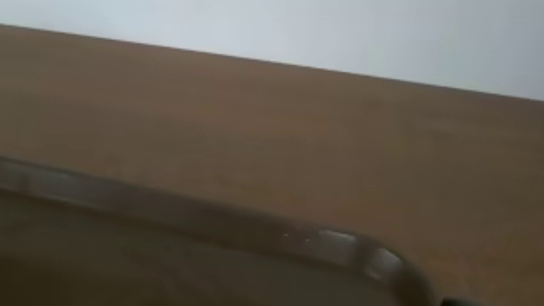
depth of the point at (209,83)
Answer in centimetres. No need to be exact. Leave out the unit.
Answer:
58
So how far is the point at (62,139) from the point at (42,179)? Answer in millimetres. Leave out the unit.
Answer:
75
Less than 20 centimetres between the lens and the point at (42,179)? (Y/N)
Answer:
N
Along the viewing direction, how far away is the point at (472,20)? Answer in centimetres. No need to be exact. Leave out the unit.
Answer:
63
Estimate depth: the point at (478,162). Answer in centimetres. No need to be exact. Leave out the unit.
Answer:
53
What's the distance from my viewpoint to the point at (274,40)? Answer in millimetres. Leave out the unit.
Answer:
641
